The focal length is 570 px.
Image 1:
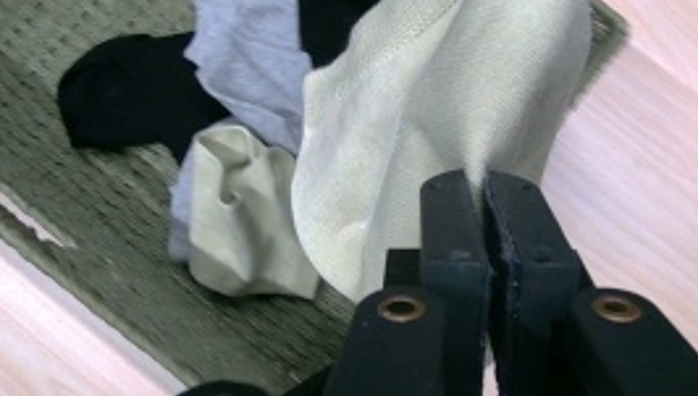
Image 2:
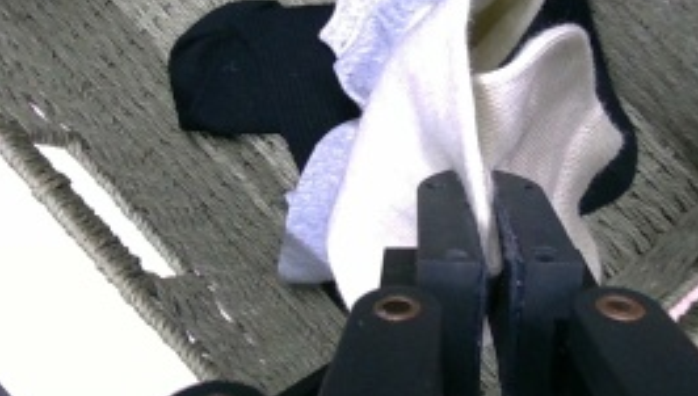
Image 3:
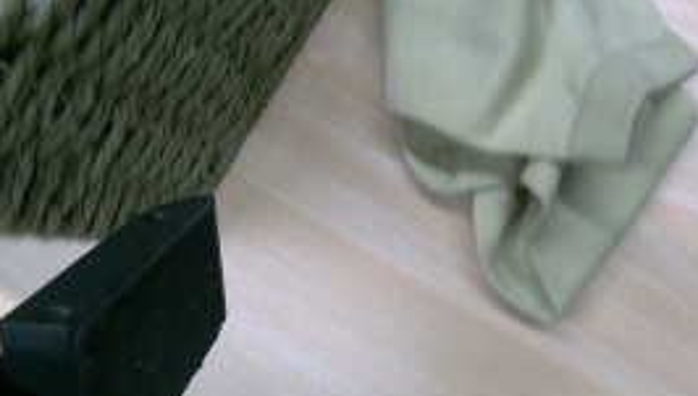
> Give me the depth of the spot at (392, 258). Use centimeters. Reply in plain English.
The depth at the spot at (392, 258) is 21.1 centimetres.
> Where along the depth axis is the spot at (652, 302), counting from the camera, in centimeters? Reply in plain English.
Relative to the camera, the spot at (652, 302) sits at a depth of 19.0 centimetres.
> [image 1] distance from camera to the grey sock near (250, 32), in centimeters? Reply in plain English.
The grey sock near (250, 32) has a depth from the camera of 38.0 centimetres.
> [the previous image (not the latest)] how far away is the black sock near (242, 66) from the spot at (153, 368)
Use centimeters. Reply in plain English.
Straight-line distance, the spot at (153, 368) to the black sock near (242, 66): 18.2 centimetres.
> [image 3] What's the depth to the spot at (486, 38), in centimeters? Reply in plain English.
Relative to the camera, the spot at (486, 38) sits at a depth of 20.8 centimetres.
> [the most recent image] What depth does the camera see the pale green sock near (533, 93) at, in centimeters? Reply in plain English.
From where the picture was taken, the pale green sock near (533, 93) is about 20.4 centimetres away.
